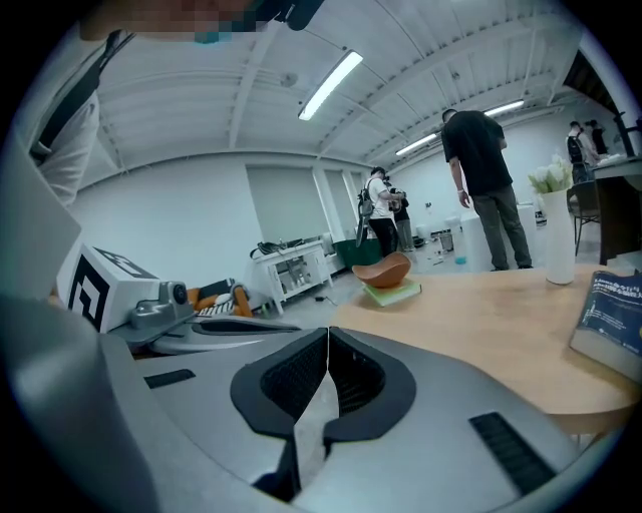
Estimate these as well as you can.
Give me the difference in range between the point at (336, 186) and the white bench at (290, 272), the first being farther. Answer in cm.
145 cm.
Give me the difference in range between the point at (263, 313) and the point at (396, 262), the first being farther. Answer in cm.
146 cm.
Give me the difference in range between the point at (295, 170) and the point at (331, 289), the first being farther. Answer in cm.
68 cm.
